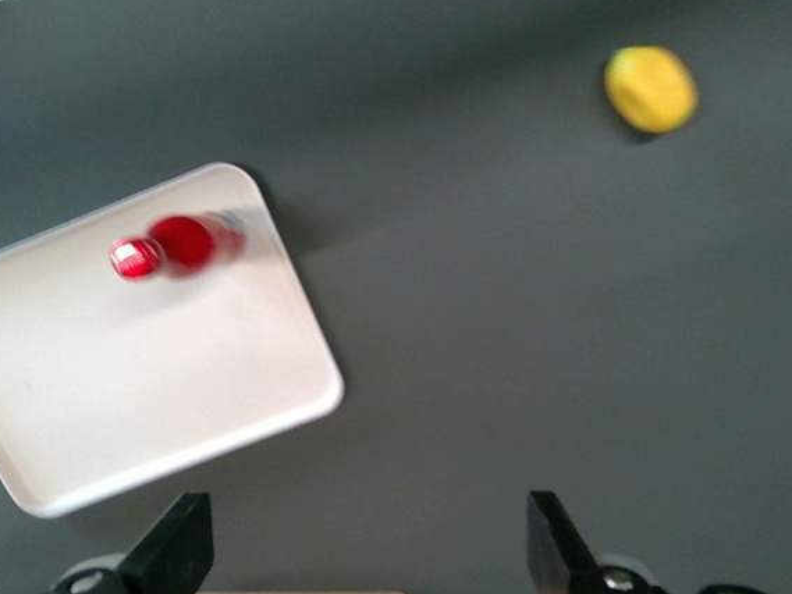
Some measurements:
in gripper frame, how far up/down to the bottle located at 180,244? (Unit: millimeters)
76 mm up
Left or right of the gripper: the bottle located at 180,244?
left
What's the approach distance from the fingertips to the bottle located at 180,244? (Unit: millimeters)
232 mm
